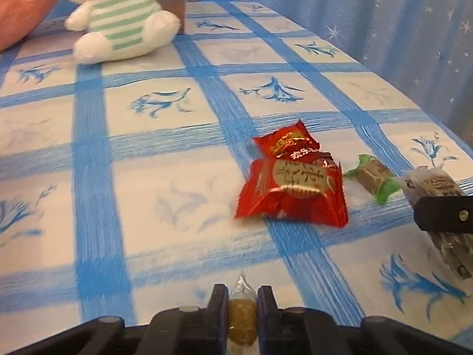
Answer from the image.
Suppose a pointer is wrongly resting on the small green-wrapped candy at (372,174) instead of the red snack packet at (280,189). To fix it, should it slide right or left in the picture?
Answer:
left
Suppose the red snack packet at (280,189) is dragged straight away from the small green-wrapped candy at (372,174). Which way does it move in the camera's view, right or left?
Answer:
left
